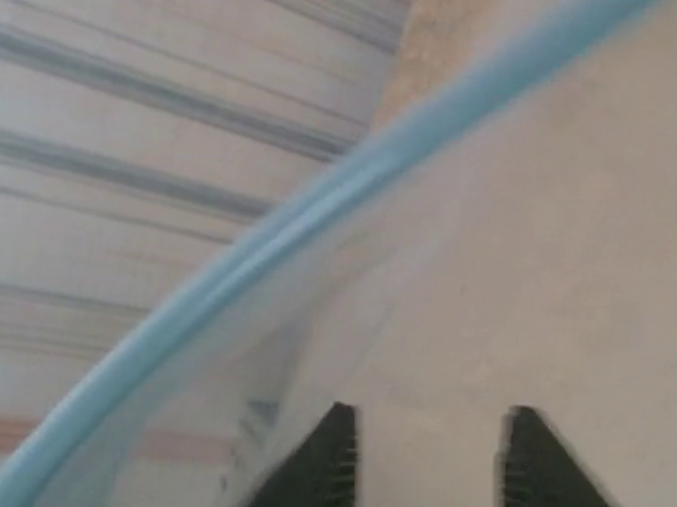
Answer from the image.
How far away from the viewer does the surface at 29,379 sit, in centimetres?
63.2

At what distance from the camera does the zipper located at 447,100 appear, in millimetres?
537

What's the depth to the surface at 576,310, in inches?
15.5

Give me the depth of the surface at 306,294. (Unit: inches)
25.3

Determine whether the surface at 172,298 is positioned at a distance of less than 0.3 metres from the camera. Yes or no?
no

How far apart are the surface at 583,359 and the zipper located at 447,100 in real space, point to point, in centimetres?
23.4

